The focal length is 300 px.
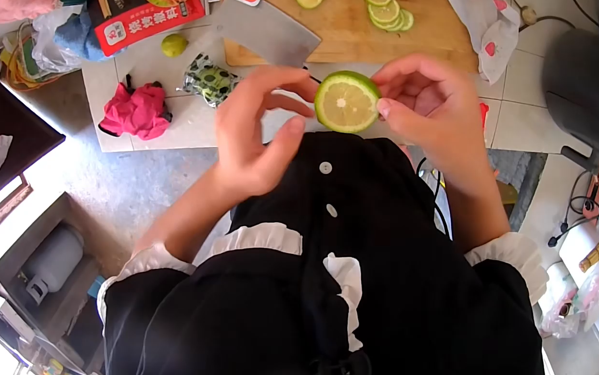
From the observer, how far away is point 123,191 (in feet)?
5.649

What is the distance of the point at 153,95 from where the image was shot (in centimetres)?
48.9

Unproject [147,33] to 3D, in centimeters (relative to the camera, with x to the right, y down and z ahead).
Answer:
(-25.0, -25.4, 39.1)

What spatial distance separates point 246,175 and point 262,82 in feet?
0.239

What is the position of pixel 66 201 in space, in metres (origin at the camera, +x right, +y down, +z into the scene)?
(-1.761, 0.116, 1.719)

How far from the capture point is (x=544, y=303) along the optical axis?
76.8 cm

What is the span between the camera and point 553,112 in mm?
474

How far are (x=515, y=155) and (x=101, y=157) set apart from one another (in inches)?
80.44

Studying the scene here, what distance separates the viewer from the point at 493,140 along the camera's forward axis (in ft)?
1.827

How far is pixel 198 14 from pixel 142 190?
1.552m

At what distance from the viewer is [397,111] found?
7.61 inches

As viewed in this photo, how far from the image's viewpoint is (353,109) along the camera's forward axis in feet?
0.704

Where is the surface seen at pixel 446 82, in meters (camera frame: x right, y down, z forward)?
(0.109, -0.077, 0.189)

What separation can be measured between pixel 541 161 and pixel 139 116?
96.8 centimetres

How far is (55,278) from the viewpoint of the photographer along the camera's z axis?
1631mm

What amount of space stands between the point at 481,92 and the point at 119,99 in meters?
0.737

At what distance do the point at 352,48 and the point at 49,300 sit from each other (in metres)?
2.765

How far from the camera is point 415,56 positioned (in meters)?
0.191
